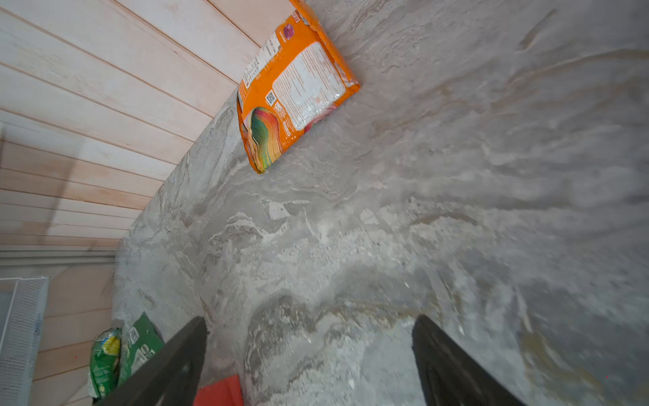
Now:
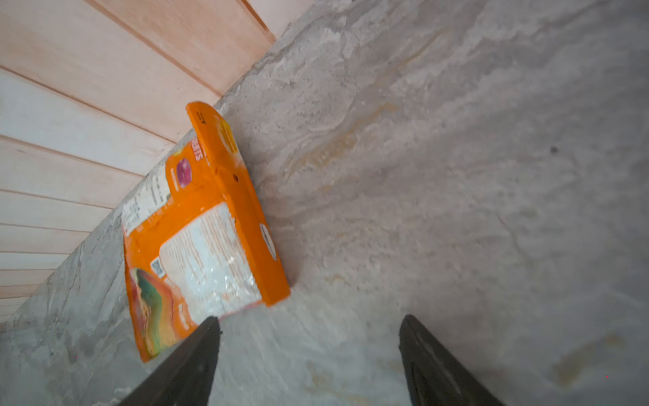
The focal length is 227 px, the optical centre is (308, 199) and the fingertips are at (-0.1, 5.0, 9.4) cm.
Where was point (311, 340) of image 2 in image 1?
[373, 110]
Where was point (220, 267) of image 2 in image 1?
[315, 80]
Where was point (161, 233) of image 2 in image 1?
[273, 73]
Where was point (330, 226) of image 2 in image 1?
[385, 42]
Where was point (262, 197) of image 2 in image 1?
[337, 47]
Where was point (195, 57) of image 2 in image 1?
out of view
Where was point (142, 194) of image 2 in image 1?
[260, 53]
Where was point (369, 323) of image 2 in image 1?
[413, 80]
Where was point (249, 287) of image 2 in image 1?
[333, 88]
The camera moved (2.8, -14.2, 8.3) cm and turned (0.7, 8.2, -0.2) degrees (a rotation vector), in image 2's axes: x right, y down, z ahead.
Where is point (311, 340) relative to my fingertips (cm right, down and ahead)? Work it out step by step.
In image 1: (373, 110)
Lens distortion: small, but non-square pixels can throw off triangulation
Depth ≈ 12.3 cm
Right of the camera ≈ 0.1 cm
Down from the camera ≈ 7.2 cm
Offset = (right, down, depth) - fingertips = (0.1, 7.2, 12.3) - (-0.1, 5.0, 9.4) = (0.2, 2.2, 2.9) cm
If I closed now, would that point be between the fingertips? no
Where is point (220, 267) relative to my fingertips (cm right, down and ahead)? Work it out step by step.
In image 1: (315, 80)
Lens distortion: small, but non-square pixels can throw off triangulation
Depth ≈ 13.6 cm
Right of the camera ≈ -5.2 cm
Down from the camera ≈ 3.8 cm
Offset = (right, down, depth) - fingertips = (-5.2, 3.8, 13.6) - (-0.1, 5.0, 9.4) = (-5.1, -1.2, 4.2) cm
If I closed now, would that point be between the fingertips? no
